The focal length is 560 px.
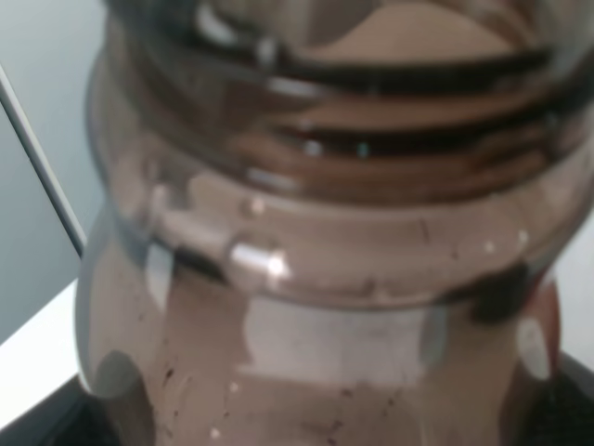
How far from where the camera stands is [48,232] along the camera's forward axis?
1.326ft

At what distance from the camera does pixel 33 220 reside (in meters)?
0.389

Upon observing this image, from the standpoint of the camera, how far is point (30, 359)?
245 millimetres

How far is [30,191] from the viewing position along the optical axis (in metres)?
0.375

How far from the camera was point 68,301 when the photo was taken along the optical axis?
0.865ft

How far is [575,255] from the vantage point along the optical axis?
0.286m

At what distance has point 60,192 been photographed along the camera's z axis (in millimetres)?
393
